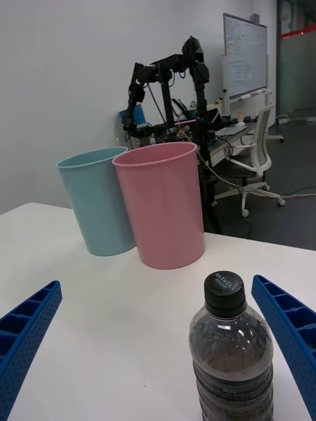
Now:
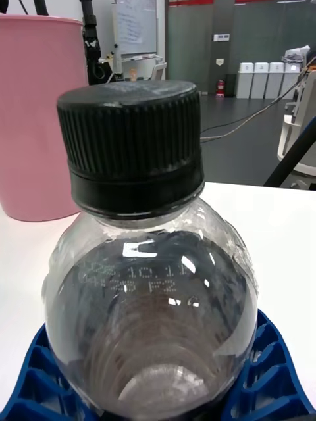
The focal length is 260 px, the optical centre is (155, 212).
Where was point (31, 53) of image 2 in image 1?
[167, 177]
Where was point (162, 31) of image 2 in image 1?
[273, 64]
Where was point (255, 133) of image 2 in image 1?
out of view
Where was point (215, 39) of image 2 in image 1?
out of view
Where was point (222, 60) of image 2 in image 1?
out of view
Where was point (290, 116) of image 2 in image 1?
out of view
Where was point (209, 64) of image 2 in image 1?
out of view
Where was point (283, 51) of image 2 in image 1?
out of view
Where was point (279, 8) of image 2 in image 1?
out of view
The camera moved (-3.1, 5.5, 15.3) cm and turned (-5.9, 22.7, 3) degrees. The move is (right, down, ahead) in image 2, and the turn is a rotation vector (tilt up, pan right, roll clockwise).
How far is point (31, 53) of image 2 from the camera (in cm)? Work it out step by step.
Match in image 1: (167, 177)
Lens distortion: too large to triangulate
Depth ≈ 24.8 cm
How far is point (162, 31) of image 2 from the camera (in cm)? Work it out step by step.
Match in image 1: (273, 64)
Lens distortion: too large to triangulate
Depth ≈ 535.0 cm
